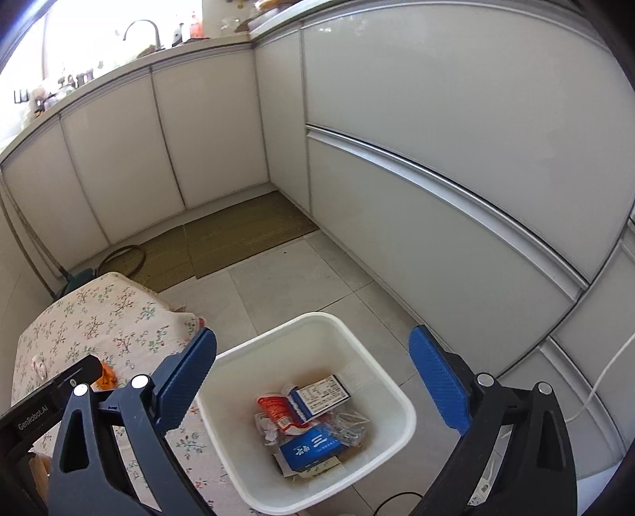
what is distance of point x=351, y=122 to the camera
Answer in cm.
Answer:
That's 46.1 cm.
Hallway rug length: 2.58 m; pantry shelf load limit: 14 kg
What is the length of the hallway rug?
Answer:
The hallway rug is 2.58 m long.
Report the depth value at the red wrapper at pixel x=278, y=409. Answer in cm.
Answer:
Close to 37.3 cm.
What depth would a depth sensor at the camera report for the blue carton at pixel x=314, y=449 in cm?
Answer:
Close to 33.5 cm.
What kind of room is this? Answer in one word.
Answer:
Kitchen
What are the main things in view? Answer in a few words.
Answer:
White bin with packaging, cabinets, floral fabric, faucet, floor mat, gripper
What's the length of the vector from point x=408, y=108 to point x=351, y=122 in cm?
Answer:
Roughly 16.4 cm.
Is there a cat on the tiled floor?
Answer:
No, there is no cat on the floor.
